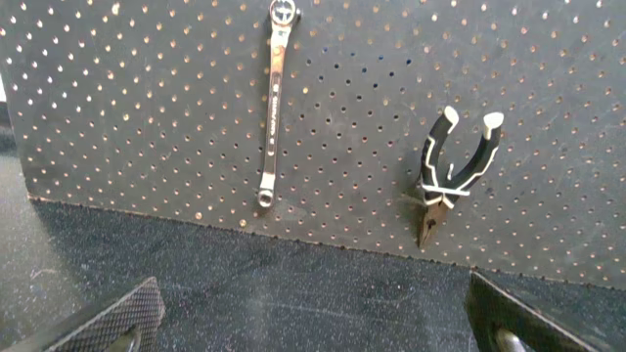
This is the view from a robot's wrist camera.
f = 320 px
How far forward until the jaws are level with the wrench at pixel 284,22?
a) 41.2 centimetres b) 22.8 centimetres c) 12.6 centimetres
b)
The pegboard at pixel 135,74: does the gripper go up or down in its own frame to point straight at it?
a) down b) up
b)
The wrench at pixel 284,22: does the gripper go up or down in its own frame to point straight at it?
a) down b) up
b)
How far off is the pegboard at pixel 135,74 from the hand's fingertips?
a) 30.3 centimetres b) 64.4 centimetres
a)
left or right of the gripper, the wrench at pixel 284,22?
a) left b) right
a)
